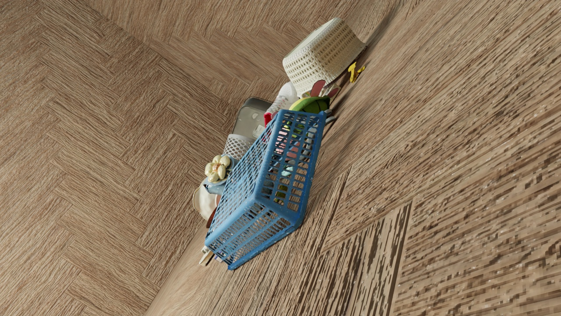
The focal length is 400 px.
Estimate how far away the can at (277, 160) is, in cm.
117.4
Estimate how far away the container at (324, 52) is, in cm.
117.0
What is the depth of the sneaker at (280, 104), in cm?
128.0
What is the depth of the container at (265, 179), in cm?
84.2
